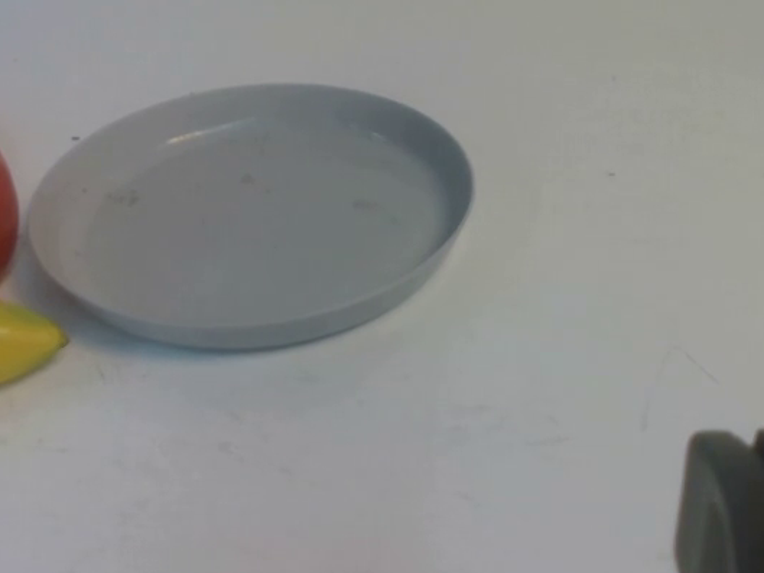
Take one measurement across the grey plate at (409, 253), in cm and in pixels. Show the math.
Real size ≈ 18.1 cm
Opposite edges: (28, 217), (464, 217)
Apparent size = 464 − 28 = 436 px
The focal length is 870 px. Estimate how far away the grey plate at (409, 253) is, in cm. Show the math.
Distance = focal length × real size ÷ apparent size = 870 × 18.1 ÷ 436 = 36.1 cm
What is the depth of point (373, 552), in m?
0.256
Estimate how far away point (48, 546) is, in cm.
25.9
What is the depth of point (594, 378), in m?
0.309
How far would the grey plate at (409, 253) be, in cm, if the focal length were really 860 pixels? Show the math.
Distance = focal length × real size ÷ apparent size = 860 × 18.1 ÷ 436 = 35.7 cm
